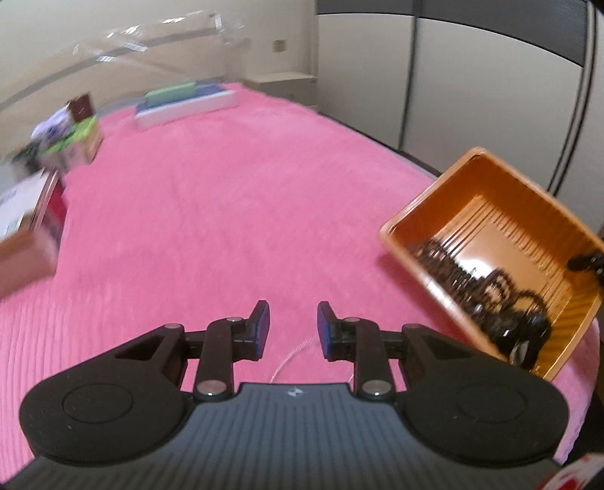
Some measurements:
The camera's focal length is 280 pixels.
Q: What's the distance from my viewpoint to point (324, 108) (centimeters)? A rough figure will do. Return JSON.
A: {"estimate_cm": 195}
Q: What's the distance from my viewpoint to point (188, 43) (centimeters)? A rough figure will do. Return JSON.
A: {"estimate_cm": 129}
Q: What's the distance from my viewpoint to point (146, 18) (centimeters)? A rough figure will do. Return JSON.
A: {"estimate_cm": 108}
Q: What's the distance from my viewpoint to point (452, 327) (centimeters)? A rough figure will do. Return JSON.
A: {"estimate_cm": 27}
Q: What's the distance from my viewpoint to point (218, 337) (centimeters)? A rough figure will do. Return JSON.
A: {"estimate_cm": 9}
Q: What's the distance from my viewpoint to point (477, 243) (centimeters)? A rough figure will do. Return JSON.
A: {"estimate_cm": 32}
